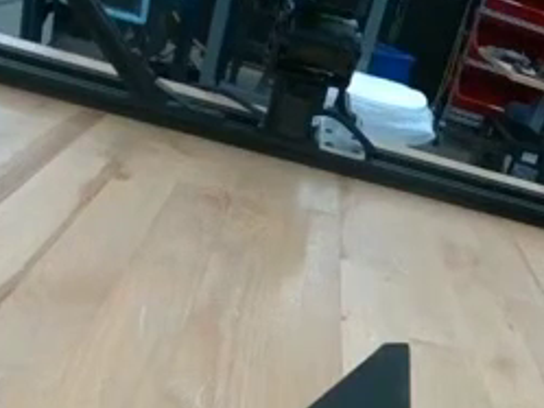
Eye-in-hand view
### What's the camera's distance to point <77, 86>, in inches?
Approx. 29.1in.

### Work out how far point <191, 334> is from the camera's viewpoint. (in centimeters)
Approx. 41.0cm.

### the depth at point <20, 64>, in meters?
Approx. 0.753m.

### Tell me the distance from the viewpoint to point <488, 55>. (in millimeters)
Approx. 3221mm.

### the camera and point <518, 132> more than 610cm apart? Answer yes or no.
No.

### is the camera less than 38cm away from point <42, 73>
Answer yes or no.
No.

